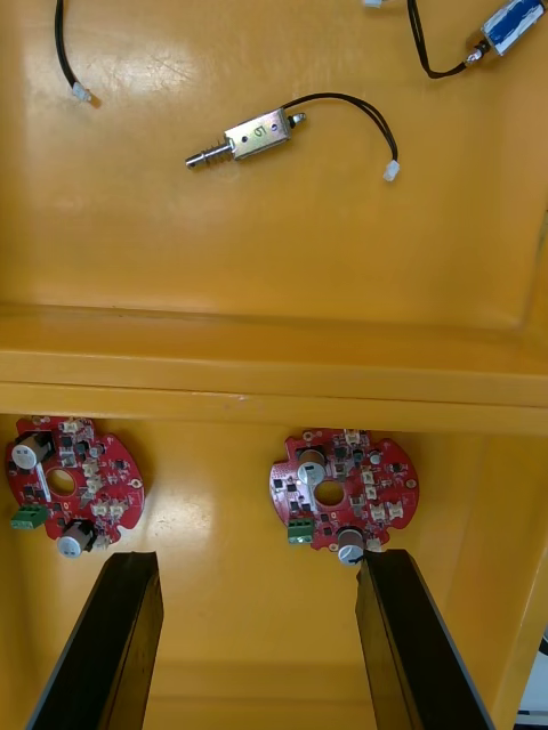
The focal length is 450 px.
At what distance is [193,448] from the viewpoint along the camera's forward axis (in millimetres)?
278

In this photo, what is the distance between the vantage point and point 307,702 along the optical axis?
0.347m

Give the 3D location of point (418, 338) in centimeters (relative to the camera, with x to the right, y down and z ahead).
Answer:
(8.3, -0.8, 23.9)

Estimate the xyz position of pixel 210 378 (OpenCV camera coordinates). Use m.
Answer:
(-0.023, 0.011, 0.197)

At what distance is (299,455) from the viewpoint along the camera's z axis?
0.274 m

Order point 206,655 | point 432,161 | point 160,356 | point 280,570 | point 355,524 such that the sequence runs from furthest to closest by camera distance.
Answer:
point 206,655, point 280,570, point 355,524, point 432,161, point 160,356

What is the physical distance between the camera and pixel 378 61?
0.705 ft

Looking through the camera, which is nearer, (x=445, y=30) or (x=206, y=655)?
(x=445, y=30)

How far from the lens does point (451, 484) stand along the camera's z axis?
11.33 inches

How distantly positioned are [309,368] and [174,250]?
10.3 cm

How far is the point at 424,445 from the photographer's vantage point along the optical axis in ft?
0.916

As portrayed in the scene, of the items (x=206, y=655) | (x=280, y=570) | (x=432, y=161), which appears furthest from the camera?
(x=206, y=655)

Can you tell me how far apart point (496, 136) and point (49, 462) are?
12.19 inches

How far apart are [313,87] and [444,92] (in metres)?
0.065

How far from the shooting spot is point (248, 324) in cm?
24.4

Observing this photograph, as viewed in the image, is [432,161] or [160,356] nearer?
[160,356]

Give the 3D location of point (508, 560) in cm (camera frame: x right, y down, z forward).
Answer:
(13.8, 11.6, 24.9)

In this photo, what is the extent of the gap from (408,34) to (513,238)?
116 mm

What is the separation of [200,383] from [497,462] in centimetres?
18.9

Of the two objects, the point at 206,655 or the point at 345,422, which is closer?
the point at 345,422

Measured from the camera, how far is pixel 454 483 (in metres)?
0.287

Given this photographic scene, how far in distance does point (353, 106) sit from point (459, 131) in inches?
2.20

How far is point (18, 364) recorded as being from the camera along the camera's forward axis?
19.5 cm
